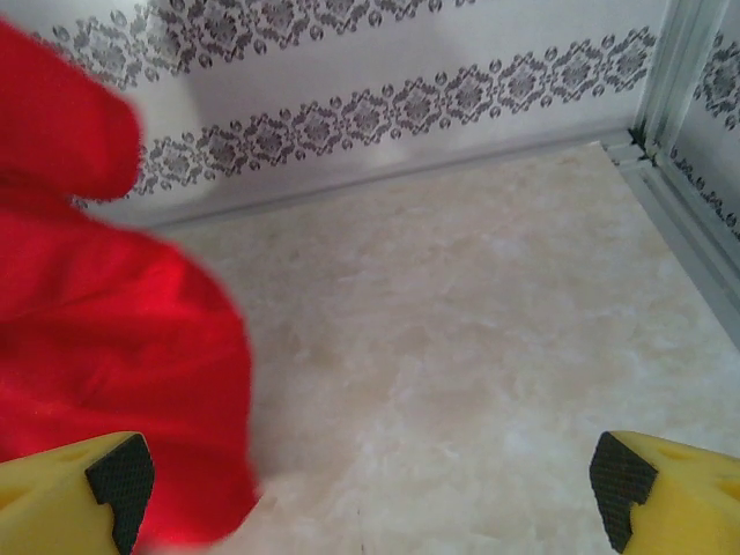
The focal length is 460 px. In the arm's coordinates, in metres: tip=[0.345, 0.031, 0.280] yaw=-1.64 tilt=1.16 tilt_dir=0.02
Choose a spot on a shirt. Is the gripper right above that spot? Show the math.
Shirt: at (105, 347)
Where the gripper would land: below the image
Error right in the image ≈ -0.151 m
Error up in the image ≈ 0.089 m
Image right, in the arm's axes = (cos(yaw), sin(yaw)) = (cos(-1.64), sin(-1.64)) = (-0.069, -0.998)
Image up, in the arm's axes = (-sin(yaw), cos(yaw)) = (0.998, -0.069)
Move = error right × image right + error up × image up = -0.151 × (-0.069, -0.998) + 0.089 × (0.998, -0.069) = (0.099, 0.145) m
Goal = tip + move = (0.345, 0.031) + (0.099, 0.145) = (0.444, 0.176) m
Distance to move = √(0.099² + 0.145²) = 0.176 m
Lined up (within 0.02 m)? 0.176 ≥ 0.02, so no
